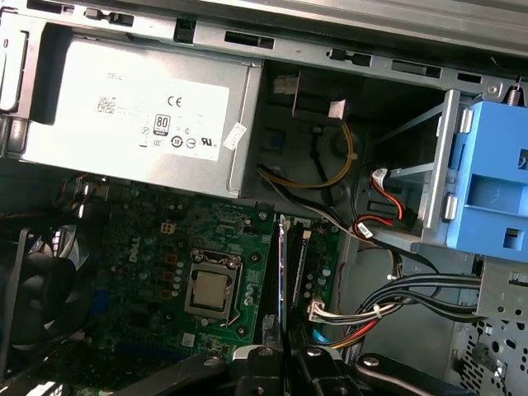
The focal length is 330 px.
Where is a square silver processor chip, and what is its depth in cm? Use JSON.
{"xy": [209, 286], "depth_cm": 32.4}
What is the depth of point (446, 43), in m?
0.17
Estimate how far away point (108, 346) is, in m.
0.33
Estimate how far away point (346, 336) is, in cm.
28.0
